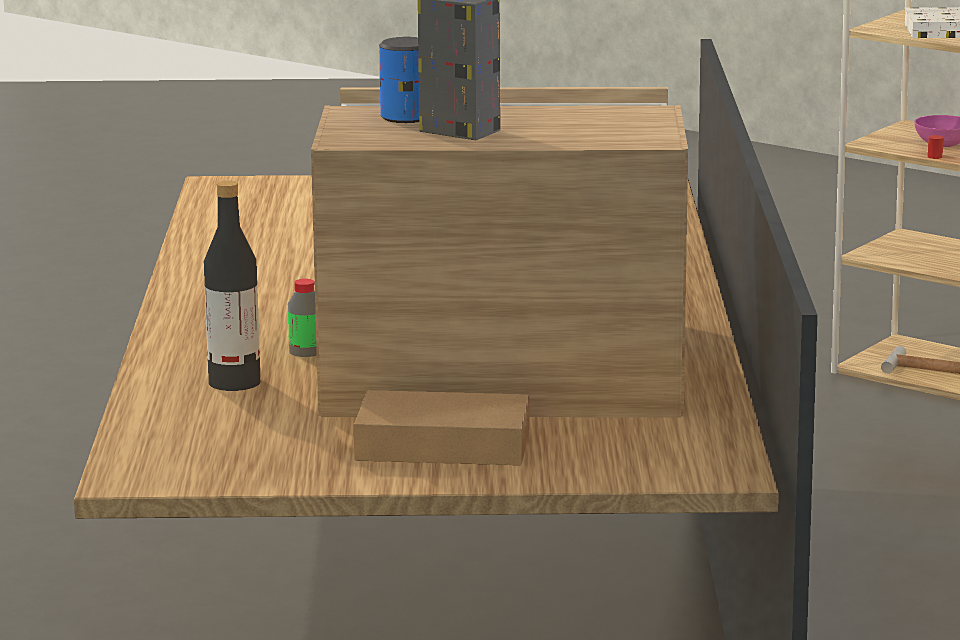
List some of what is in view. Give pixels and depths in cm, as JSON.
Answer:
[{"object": "box", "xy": [442, 427], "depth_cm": 373.5}, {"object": "bottle", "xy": [231, 300], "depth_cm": 398.5}]

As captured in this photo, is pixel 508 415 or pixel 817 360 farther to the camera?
pixel 817 360

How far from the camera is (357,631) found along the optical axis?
471.3cm

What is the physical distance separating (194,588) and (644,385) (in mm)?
1288

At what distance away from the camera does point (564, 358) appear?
3.89 meters

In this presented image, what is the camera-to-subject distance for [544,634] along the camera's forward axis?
4696mm

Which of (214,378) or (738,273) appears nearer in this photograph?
(214,378)

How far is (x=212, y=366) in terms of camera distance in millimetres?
4030

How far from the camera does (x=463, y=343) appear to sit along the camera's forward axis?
12.745ft

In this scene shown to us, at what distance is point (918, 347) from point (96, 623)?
2109 mm

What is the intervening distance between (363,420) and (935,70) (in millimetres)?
3917

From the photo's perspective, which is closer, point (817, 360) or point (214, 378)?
point (214, 378)

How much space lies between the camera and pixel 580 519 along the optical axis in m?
5.17

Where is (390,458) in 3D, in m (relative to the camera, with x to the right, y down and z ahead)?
(-0.121, 0.187, 3.756)

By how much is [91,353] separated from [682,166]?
256.5cm

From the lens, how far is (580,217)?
3822 millimetres

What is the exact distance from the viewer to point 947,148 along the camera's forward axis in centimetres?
574.4

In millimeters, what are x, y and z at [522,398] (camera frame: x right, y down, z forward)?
(59, 108, 3836)
